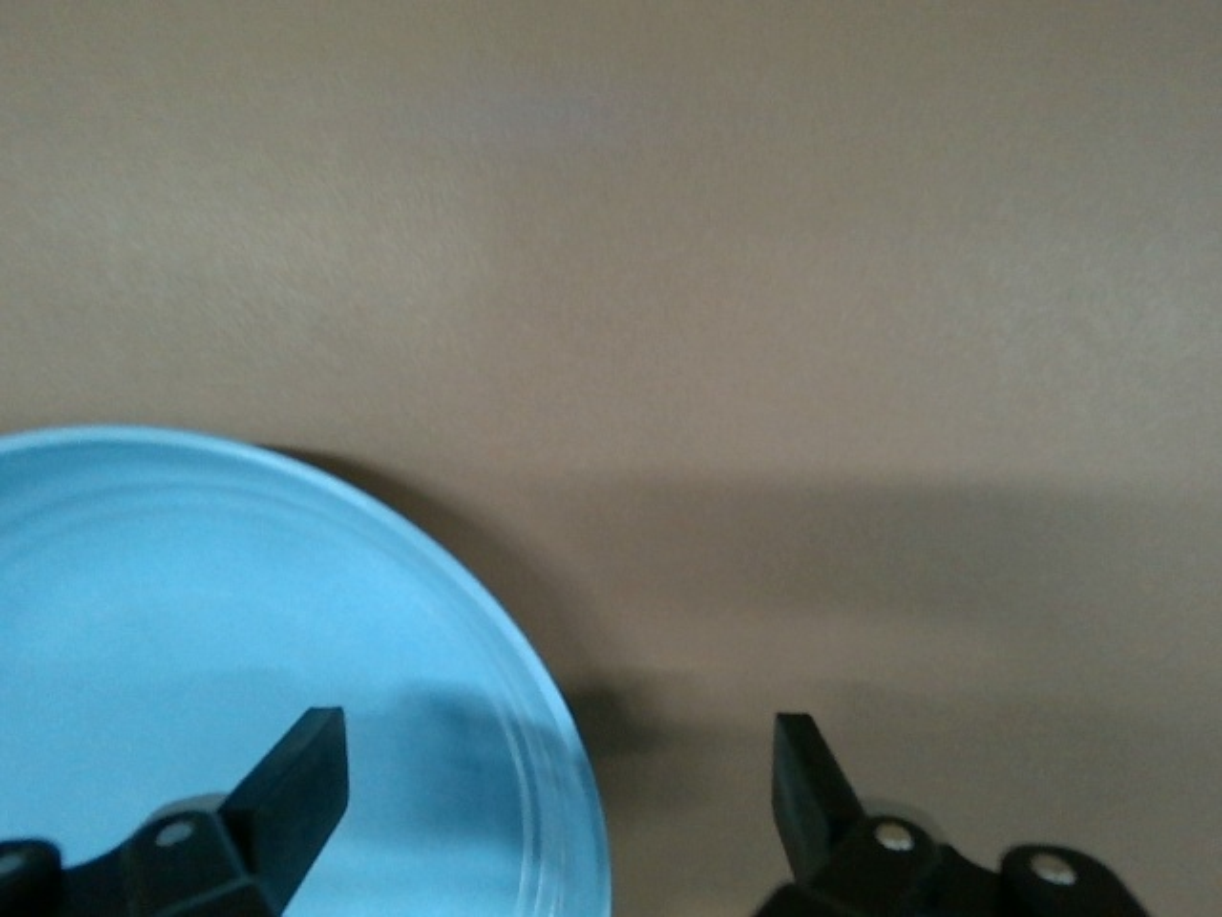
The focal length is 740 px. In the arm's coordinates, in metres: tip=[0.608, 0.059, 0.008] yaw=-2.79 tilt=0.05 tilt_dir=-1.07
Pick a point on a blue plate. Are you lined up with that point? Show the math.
Blue plate: pixel (201, 587)
Where the gripper would land: (567, 730)
Error right in the image: about -0.084 m
Error up in the image: about 0.031 m
Image right, in the arm's axes = (cos(yaw), sin(yaw)) = (cos(-2.79), sin(-2.79)) = (-0.939, -0.344)
Image up, in the arm's axes = (-sin(yaw), cos(yaw)) = (0.344, -0.939)
Move = error right * image right + error up * image up = -0.084 * (-0.939, -0.344) + 0.031 * (0.344, -0.939) = (0.090, 0.000) m
Goal = tip + move = (0.608, 0.059) + (0.090, 0.000) = (0.698, 0.059) m
Distance to move = sqrt(0.090^2 + 0.000^2) = 0.090 m
Lined up (within 0.02 m)? 0.090 >= 0.02, so no
